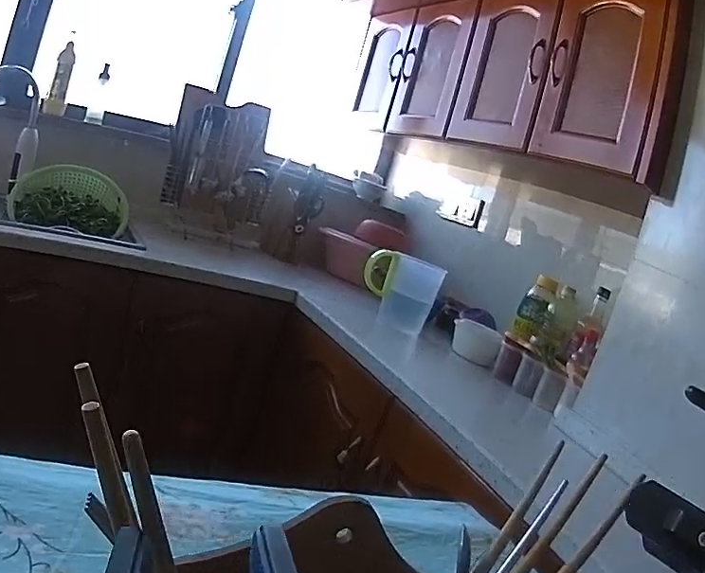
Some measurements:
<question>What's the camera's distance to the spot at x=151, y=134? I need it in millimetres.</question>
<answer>1609mm or so.</answer>
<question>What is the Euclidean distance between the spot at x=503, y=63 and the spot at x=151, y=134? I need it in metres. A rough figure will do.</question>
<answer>roughly 1.00m</answer>
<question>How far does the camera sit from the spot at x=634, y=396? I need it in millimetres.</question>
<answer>About 903mm from the camera.</answer>
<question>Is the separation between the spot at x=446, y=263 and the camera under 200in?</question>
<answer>Yes</answer>
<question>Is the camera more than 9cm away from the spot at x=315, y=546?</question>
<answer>Yes</answer>
